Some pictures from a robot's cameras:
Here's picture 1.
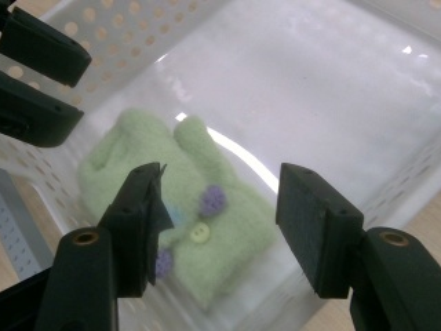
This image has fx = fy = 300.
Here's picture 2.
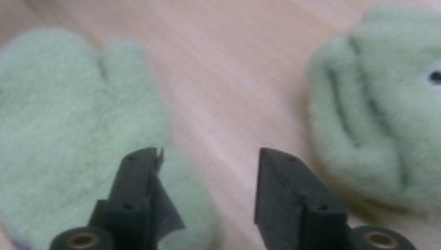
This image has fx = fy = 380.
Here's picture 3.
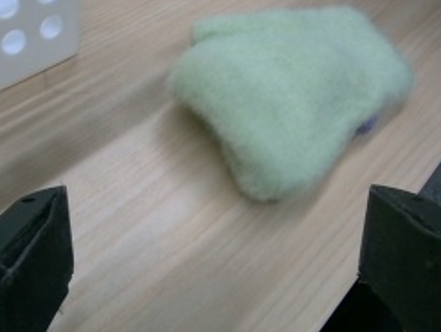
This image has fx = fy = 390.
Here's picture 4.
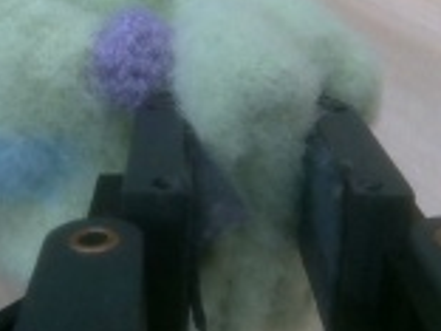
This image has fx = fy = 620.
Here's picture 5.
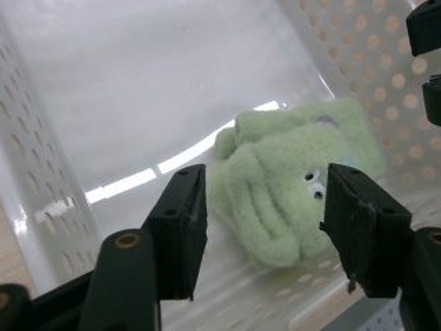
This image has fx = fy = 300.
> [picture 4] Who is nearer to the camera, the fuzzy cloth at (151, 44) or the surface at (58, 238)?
The surface at (58, 238).
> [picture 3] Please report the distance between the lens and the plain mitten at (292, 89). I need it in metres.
Approximately 0.148 meters.
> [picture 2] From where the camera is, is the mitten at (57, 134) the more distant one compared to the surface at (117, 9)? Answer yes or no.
No.
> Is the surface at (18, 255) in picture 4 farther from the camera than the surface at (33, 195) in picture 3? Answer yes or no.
Yes.
